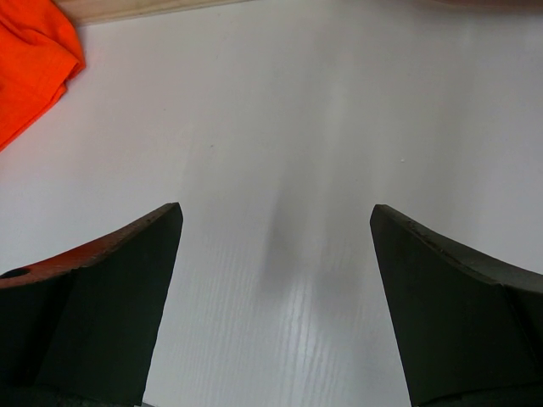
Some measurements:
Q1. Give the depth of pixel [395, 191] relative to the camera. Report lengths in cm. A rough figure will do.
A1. About 27 centimeters

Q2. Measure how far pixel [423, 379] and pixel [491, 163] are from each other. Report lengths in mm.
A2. About 219 millimeters

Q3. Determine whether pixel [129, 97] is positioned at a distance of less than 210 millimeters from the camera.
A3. No

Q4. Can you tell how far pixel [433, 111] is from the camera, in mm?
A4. About 284 millimeters

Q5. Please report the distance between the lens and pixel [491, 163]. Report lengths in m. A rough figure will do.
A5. About 0.26 meters

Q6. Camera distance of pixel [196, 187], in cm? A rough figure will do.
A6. About 31 centimeters

